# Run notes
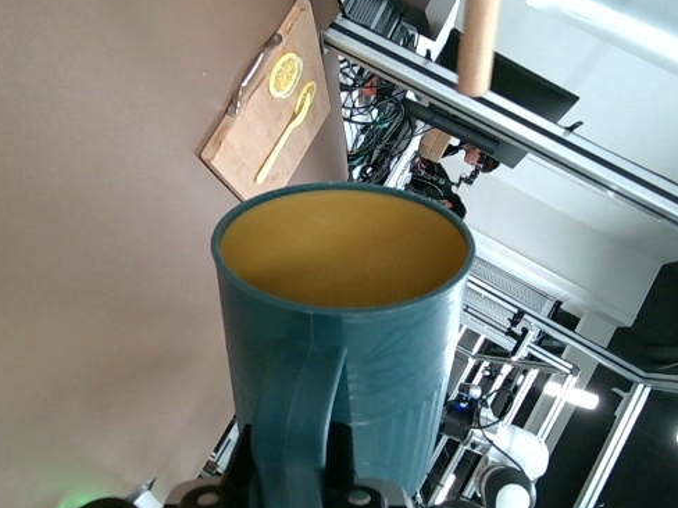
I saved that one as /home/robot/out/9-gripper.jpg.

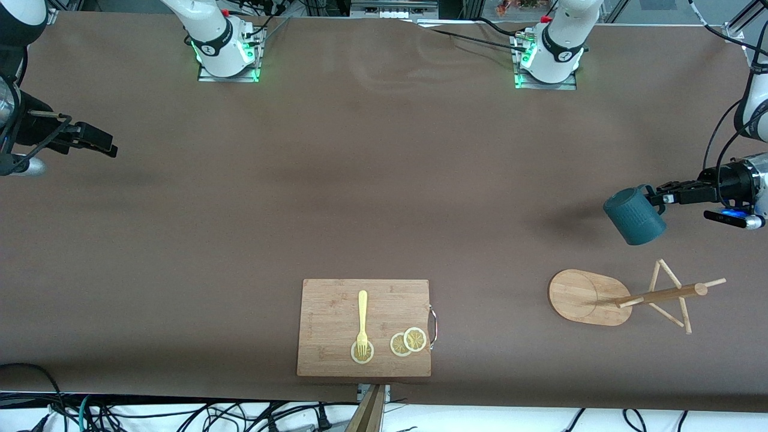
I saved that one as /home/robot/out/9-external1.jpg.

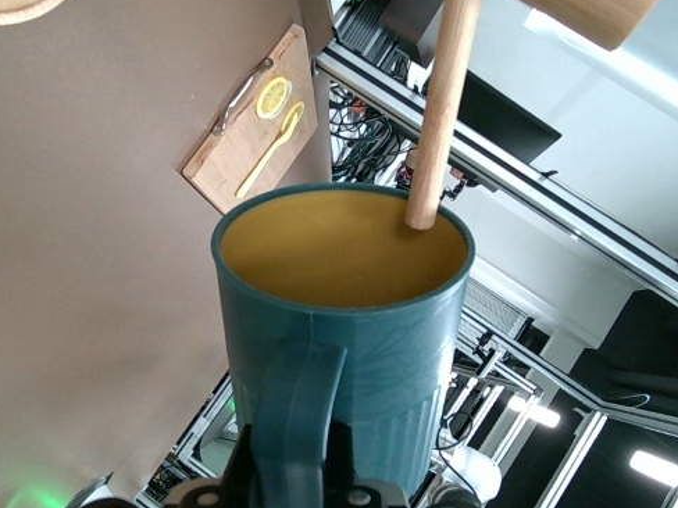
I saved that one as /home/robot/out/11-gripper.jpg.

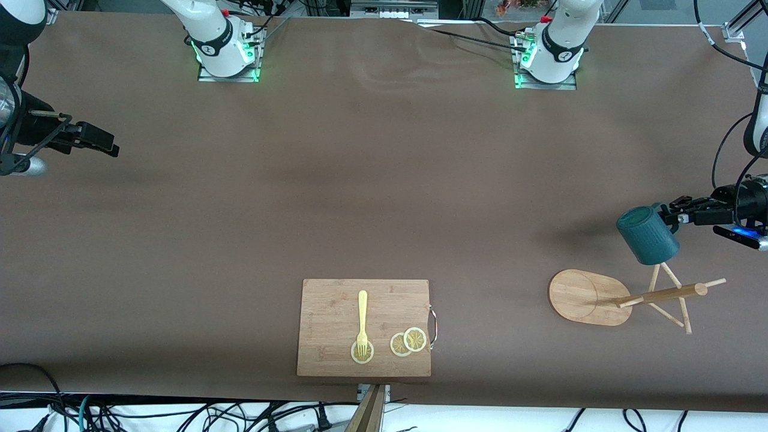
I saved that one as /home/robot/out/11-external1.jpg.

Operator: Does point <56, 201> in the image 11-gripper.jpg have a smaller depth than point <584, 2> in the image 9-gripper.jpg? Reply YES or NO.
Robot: YES
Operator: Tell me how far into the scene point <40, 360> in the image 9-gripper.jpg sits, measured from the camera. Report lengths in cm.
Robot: About 55.0 centimeters
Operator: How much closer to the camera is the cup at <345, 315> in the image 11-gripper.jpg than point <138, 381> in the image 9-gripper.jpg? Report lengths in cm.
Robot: 70.9 centimeters
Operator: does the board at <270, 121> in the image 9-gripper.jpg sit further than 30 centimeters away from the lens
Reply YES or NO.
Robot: YES
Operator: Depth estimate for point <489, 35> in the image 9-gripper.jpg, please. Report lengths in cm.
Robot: About 15.4 centimeters
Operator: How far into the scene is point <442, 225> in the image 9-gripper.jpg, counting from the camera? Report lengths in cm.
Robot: About 18.9 centimeters
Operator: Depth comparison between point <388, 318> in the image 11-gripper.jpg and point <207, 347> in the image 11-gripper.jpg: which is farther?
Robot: Point <207, 347> in the image 11-gripper.jpg
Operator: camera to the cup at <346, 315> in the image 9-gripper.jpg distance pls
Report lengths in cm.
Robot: About 13.5 centimeters
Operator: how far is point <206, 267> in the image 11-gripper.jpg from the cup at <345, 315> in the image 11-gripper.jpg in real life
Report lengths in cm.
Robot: About 85.7 centimeters
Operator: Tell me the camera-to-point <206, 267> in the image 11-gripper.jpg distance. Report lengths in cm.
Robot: About 95.9 centimeters
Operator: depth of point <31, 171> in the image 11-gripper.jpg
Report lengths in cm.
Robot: About 41.5 centimeters
